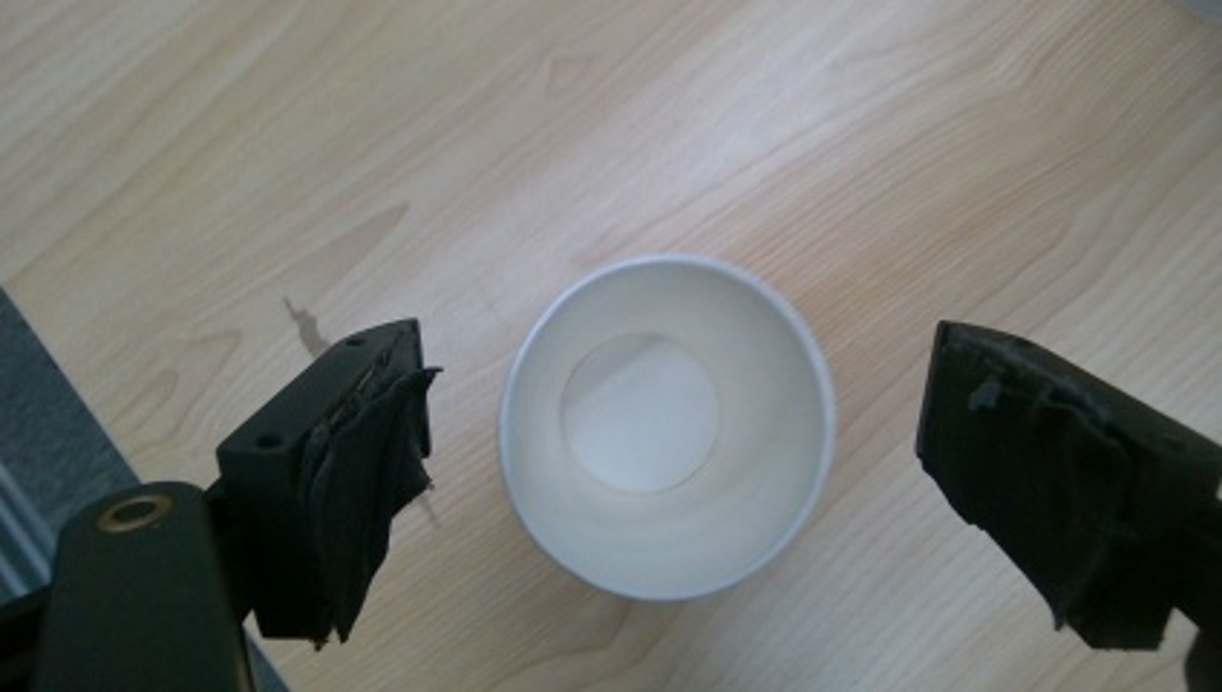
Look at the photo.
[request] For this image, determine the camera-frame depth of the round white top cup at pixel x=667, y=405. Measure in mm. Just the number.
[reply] 212
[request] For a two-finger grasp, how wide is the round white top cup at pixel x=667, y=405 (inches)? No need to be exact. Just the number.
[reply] 3
